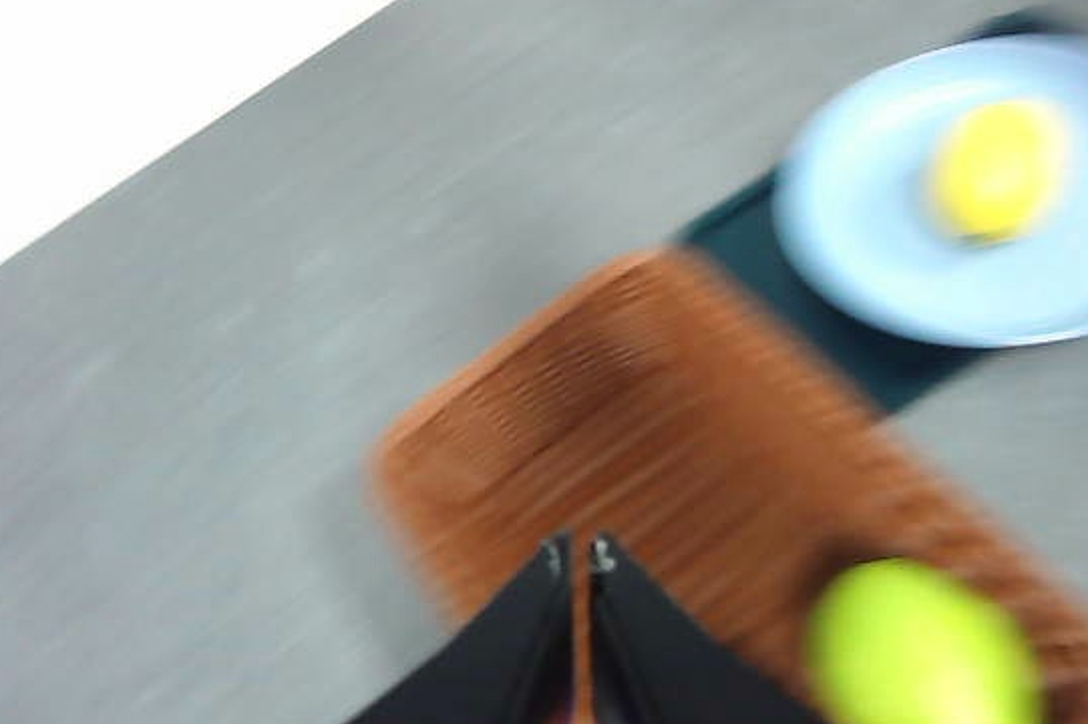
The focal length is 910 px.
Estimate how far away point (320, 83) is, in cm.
71.6
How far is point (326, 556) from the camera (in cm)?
50.4
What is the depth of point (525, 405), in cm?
47.5
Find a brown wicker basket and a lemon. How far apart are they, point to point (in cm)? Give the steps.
Brown wicker basket: at (652, 413), depth ≈ 47.6 cm
Lemon: at (996, 175), depth ≈ 43.8 cm
Gap across the image ≈ 19.8 cm
Depth gap = 47.6 - 43.8 = 3.8 cm
Distance = √(gap across the image² + depth gap²) = √(19.8² + 3.8²) = 20.2 cm
